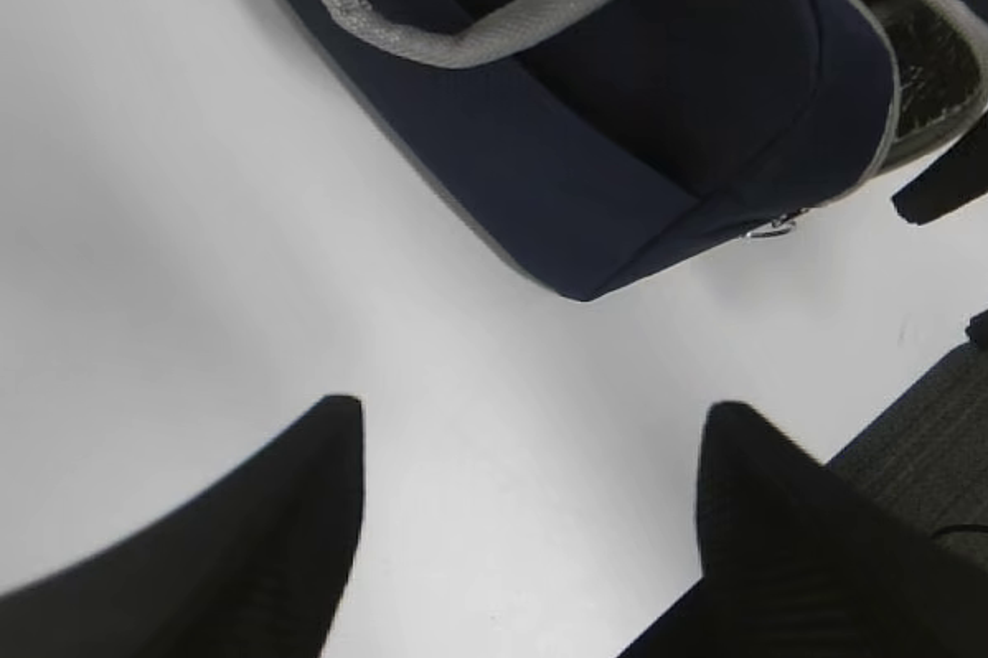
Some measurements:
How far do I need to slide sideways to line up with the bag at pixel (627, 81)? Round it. right: 2 cm
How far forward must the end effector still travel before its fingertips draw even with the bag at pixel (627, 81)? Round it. about 12 cm
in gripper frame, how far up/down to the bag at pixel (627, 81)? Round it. up: 5 cm
